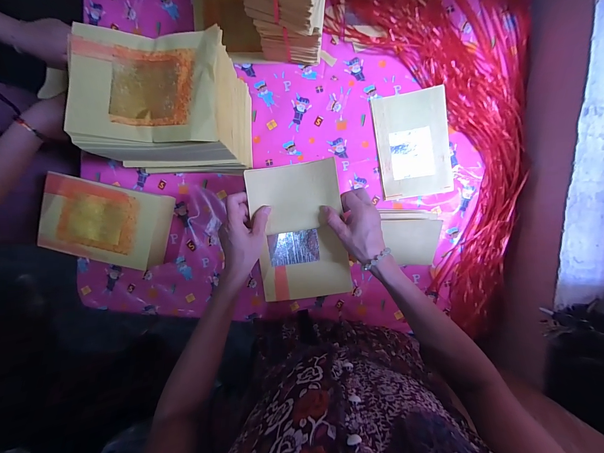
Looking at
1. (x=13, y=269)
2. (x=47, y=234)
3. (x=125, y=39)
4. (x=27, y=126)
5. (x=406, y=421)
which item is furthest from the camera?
(x=13, y=269)

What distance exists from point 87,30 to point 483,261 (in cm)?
82.7

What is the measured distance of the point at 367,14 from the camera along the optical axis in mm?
590

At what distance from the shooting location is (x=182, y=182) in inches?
24.61

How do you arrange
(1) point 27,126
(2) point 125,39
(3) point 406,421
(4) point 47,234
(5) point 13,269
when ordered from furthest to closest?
1. (5) point 13,269
2. (4) point 47,234
3. (1) point 27,126
4. (2) point 125,39
5. (3) point 406,421

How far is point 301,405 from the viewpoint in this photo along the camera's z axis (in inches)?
10.51

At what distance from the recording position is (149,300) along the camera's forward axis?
64.1 cm

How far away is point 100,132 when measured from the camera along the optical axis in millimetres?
410

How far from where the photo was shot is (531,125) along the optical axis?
57.8cm

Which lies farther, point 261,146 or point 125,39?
point 261,146

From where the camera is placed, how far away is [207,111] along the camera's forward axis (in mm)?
382

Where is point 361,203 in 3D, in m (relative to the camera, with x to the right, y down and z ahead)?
(0.091, -0.035, 0.412)

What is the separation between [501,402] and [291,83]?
0.659 meters

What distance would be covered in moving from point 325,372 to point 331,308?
1.031ft

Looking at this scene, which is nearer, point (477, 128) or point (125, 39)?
point (125, 39)

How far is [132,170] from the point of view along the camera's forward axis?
2.036 feet

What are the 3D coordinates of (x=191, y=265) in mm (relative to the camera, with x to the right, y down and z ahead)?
(-261, 92, 639)

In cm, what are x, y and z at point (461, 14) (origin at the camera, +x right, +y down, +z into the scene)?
(34.9, -46.4, 59.0)

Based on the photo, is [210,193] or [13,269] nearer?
[210,193]

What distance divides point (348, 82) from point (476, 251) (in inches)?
18.82

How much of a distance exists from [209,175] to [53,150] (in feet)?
1.300

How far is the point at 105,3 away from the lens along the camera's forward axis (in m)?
0.590

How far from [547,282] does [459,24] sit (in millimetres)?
570
